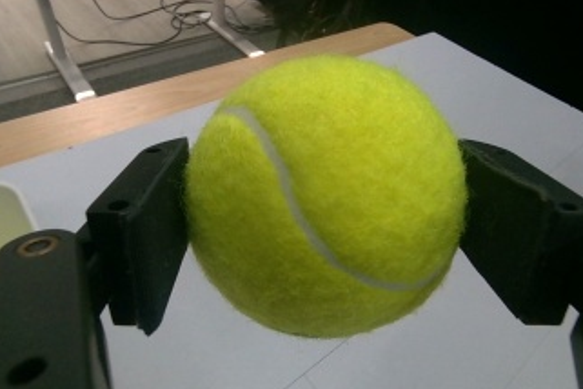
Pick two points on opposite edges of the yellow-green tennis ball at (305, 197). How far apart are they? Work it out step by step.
Real span ≈ 6.7 cm
Endpoints: (186, 197), (465, 197)
Span in the image = 465 - 186 = 279 px
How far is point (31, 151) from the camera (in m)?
0.40
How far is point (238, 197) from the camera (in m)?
0.08
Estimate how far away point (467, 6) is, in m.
1.29
